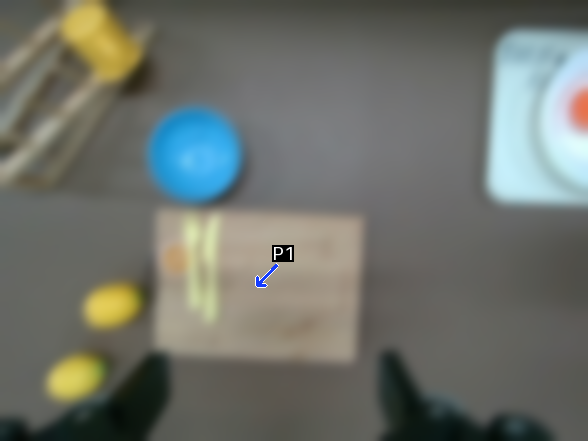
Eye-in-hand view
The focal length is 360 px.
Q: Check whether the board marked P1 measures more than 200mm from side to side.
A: Yep
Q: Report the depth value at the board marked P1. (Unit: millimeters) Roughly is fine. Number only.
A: 570
